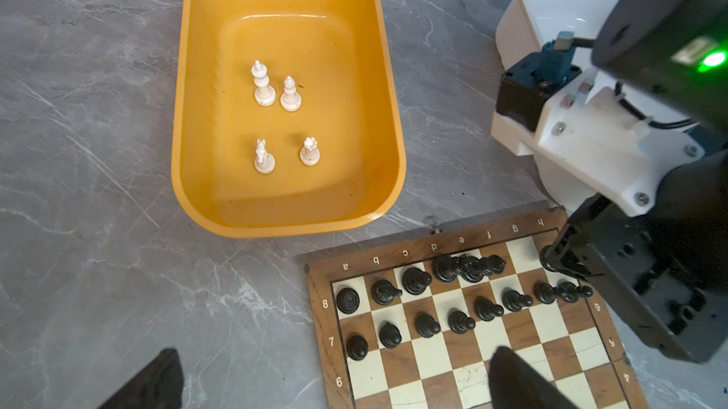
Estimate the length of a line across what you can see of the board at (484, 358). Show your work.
Actual size ≈ 24.0 cm
Endpoints: (324, 386), (618, 335)
Size in the image = √((618 - 324)² + (386 - 335)²) = 298 px
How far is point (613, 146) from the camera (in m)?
0.162
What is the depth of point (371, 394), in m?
0.230
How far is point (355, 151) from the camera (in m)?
0.300
